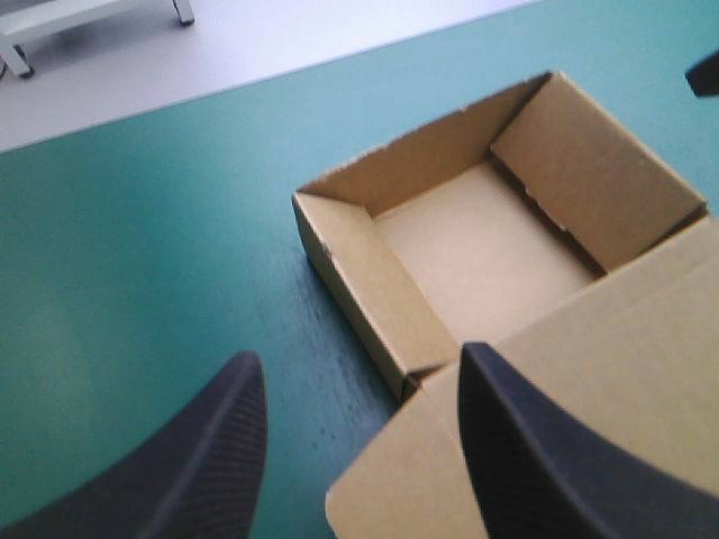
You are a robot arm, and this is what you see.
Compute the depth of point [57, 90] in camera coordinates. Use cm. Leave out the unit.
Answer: 196.4
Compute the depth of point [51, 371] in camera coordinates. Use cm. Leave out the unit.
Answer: 50.6
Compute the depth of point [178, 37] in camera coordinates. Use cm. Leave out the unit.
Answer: 208.4
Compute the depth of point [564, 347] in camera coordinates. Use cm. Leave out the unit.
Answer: 32.4
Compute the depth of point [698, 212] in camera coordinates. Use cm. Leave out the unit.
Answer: 43.2
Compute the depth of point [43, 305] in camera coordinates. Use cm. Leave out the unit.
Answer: 54.0
